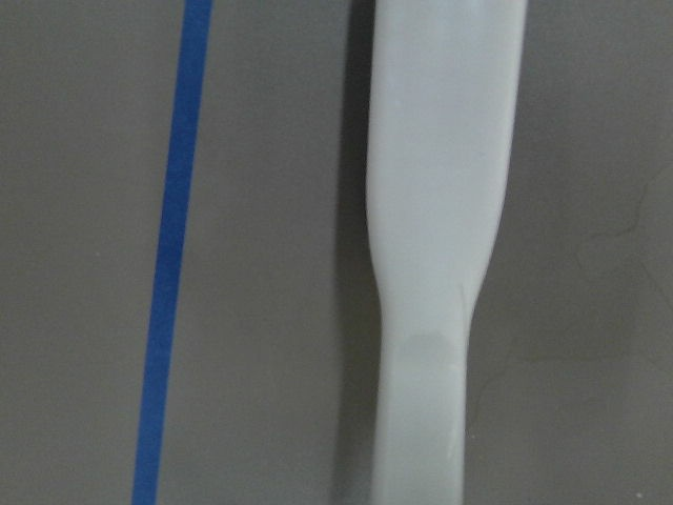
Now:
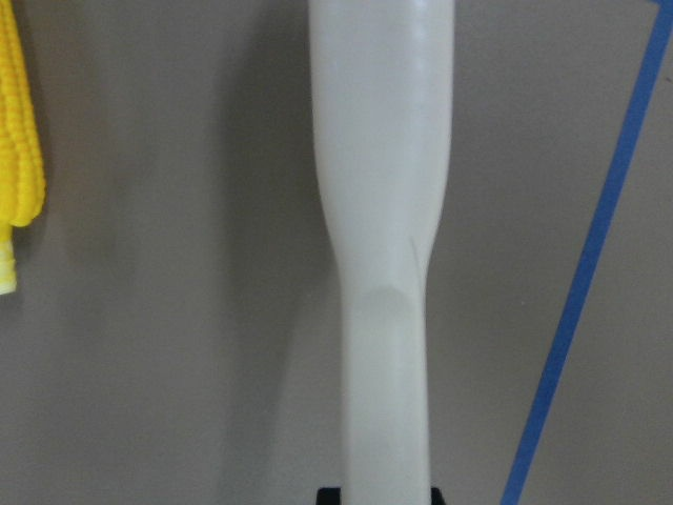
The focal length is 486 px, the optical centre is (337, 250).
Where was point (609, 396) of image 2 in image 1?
[250, 373]
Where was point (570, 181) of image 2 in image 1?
[125, 75]
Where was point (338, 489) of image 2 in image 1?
out of view
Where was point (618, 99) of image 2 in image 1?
out of view
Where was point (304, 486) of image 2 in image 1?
out of view
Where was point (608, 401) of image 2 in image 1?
[251, 380]
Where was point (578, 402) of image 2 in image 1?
[208, 385]
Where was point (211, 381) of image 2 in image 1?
out of view
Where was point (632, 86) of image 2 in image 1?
out of view
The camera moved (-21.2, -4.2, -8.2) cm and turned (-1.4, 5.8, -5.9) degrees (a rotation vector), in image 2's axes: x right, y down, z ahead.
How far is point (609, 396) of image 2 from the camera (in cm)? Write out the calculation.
Match in image 1: (250, 373)
Lens distortion: small
Without the rotation = (250, 373) rotated by (1.4, -5.8, 5.9) degrees = (187, 351)
Disparity in x = 187 − 609 = -422 px
Pixels from centre = 187 − 337 = -150 px
Depth = (focal length × move right − pixels from centre × move ahead) ÷ disparity = (486 × (-21.2) − (-150) × (-8.2)) ÷ (-422) = (-10303.2 − 1230) ÷ (-422) = -11533.2 ÷ (-422) = 27.3 cm
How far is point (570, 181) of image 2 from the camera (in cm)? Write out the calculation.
Match in image 1: (125, 75)
Lens distortion: small
Without the rotation = (125, 75) rotated by (1.4, -5.8, 5.9) degrees = (82, 27)
Disparity in x = 82 − 570 = -488 px
Pixels from centre = 82 − 337 = -255 px
Depth = (focal length × move right − pixels from centre × move ahead) ÷ disparity = (486 × (-21.2) − (-255) × (-8.2)) ÷ (-488) = (-10303.2 − 2091) ÷ (-488) = -12394.2 ÷ (-488) = 25.4 cm
